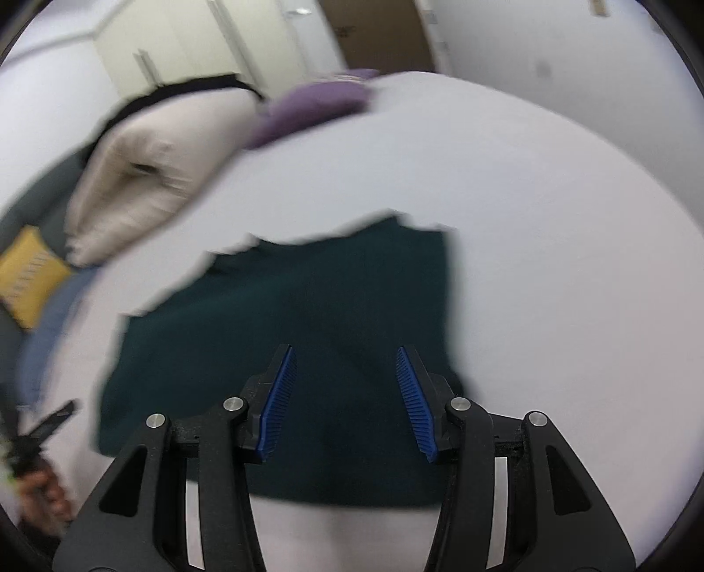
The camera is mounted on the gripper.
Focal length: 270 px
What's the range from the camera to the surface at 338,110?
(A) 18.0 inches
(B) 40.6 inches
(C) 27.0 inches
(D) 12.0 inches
C
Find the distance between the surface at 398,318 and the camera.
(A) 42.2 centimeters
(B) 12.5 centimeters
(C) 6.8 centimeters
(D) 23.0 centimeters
D
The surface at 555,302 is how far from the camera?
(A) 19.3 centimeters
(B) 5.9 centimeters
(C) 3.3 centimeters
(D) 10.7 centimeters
A
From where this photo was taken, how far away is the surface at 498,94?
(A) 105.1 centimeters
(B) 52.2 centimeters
B
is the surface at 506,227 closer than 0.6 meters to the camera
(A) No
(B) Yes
B
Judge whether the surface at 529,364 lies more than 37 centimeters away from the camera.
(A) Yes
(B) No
B
